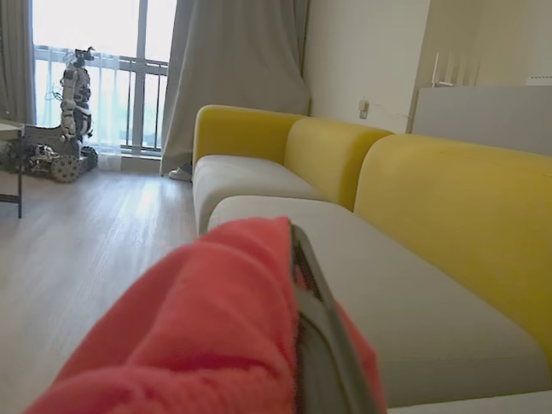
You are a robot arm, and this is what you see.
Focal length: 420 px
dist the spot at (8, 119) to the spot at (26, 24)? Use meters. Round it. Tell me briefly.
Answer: About 0.7m apart.
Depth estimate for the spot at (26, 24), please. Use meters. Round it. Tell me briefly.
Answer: Depth: 3.0m.
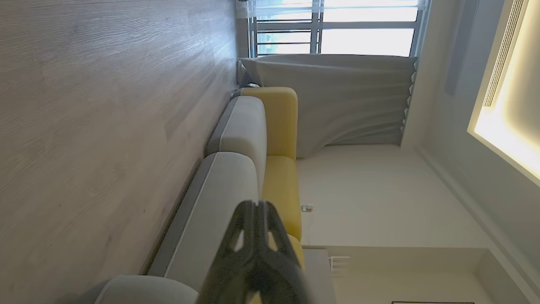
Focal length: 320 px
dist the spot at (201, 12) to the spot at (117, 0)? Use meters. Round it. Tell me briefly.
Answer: About 1.1m apart.
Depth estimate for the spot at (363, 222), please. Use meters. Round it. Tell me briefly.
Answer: Depth: 2.6m.
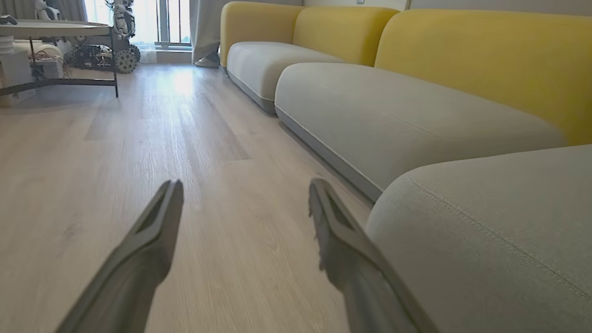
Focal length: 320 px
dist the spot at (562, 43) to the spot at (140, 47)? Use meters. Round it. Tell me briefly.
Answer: About 3.2m apart.
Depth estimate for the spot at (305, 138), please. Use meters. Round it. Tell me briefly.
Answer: Depth: 1.4m.
